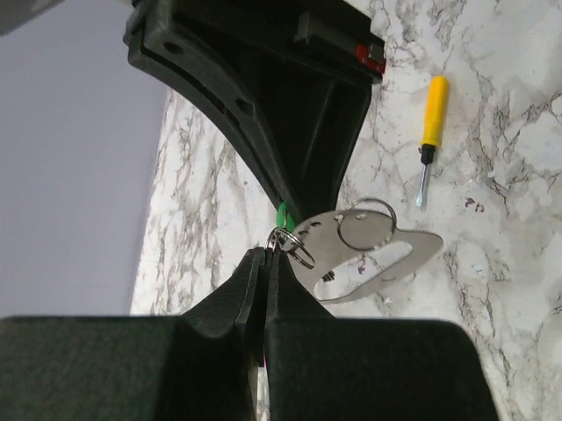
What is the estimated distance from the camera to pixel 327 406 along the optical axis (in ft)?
0.095

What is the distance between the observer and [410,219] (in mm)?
379

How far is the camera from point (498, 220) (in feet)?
1.068

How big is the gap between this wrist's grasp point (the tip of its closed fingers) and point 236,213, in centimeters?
41.2

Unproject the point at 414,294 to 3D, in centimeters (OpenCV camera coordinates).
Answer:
(13.6, 8.3, 36.0)

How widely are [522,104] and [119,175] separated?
0.682m

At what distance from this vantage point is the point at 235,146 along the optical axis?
0.551 feet

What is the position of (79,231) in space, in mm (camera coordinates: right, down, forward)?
(-382, 32, 638)

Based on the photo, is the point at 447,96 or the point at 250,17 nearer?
the point at 250,17

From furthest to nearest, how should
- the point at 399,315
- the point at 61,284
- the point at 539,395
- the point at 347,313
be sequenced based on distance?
the point at 61,284
the point at 347,313
the point at 399,315
the point at 539,395

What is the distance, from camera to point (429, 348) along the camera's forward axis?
0.103 ft

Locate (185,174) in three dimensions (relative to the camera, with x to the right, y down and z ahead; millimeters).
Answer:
(-191, -78, 669)

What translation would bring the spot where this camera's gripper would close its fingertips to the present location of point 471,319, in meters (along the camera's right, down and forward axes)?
(0.184, 0.080, 0.173)

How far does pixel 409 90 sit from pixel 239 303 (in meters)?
0.401

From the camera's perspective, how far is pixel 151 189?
74.1 cm

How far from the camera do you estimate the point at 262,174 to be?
6.57 inches

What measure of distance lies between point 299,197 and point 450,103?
29.8cm

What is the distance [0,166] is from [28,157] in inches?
1.67

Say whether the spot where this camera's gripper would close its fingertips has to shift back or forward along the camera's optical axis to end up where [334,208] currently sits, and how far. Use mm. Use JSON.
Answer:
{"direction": "forward", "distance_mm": 30}

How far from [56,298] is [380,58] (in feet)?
2.194

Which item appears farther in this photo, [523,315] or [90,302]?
[90,302]

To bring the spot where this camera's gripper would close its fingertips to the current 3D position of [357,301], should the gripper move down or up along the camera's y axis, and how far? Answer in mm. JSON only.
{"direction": "down", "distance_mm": 81}

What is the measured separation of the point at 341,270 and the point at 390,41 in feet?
0.989

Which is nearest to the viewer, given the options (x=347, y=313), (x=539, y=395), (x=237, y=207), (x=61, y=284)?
(x=539, y=395)

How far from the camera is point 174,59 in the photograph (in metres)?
0.128

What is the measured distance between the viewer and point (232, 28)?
12.1 cm

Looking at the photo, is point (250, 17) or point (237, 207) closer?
point (250, 17)
